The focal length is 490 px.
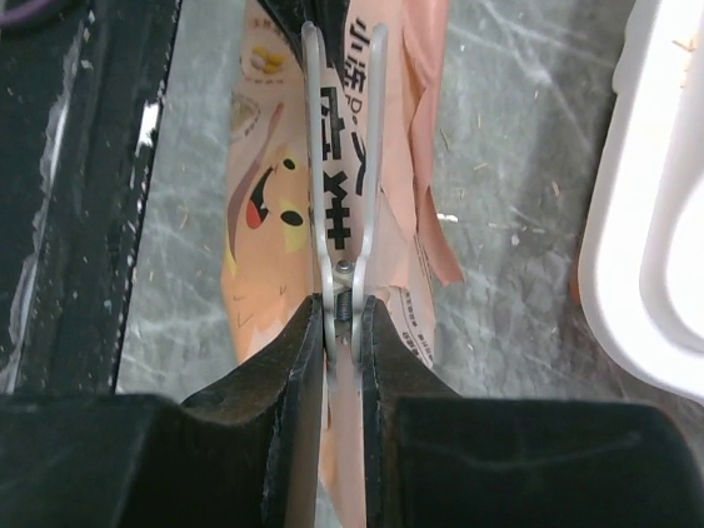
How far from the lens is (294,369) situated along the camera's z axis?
9.2 centimetres

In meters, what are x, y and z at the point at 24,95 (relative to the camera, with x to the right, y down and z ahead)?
(-0.226, -0.116, 0.337)

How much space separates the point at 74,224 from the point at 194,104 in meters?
0.116

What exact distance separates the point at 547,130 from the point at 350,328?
271 mm

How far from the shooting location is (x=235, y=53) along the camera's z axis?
1.131 ft

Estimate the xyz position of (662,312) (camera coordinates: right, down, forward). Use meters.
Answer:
(0.138, 0.021, 0.214)

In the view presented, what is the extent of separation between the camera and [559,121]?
0.343 m

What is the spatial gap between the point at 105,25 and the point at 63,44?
0.032 meters

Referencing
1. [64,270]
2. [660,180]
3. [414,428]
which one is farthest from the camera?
[64,270]

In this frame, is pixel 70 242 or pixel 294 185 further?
pixel 70 242

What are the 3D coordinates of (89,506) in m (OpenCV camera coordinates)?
(-0.016, 0.015, 0.030)

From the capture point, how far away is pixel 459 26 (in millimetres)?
347

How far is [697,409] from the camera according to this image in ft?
1.084

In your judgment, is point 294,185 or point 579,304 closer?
point 294,185

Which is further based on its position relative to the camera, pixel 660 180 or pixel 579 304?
pixel 579 304

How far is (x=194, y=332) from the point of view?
1.088 feet

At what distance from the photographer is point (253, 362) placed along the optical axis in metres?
0.096

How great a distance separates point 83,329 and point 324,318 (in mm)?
258

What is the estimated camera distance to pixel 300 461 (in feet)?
0.280

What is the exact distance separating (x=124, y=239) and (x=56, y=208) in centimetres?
5.1

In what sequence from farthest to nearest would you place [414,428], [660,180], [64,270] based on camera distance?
1. [64,270]
2. [660,180]
3. [414,428]

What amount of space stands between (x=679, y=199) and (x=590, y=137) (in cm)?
14.6

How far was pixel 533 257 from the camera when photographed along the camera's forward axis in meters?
0.336
